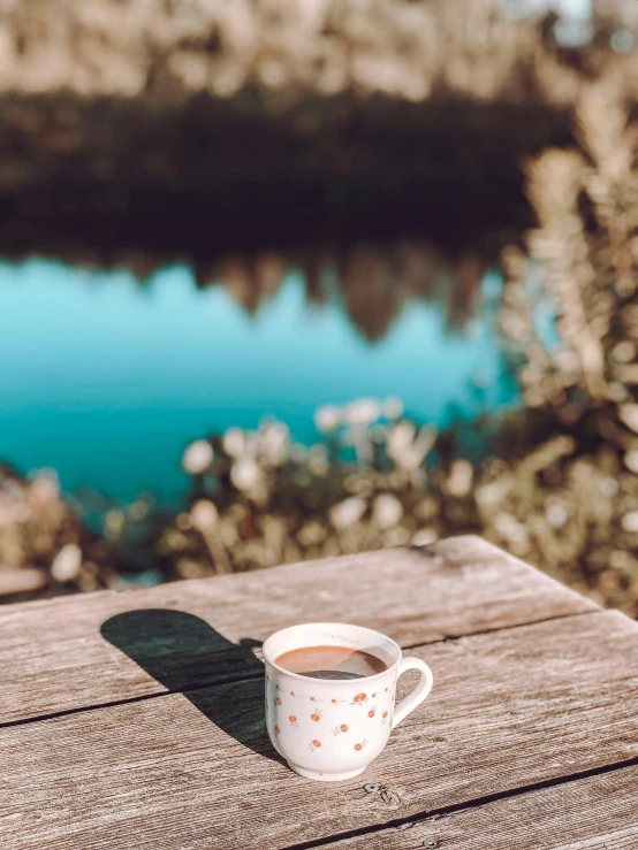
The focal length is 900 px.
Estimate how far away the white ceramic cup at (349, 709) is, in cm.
67.9
